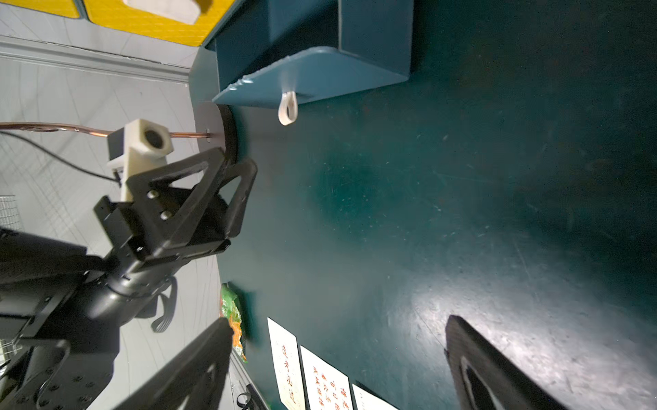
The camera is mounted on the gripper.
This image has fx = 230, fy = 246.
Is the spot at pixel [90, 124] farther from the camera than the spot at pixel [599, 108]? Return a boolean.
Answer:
true
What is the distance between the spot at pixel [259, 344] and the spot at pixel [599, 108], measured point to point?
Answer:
around 52.3 centimeters
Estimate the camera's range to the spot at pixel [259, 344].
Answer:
around 44.6 centimeters
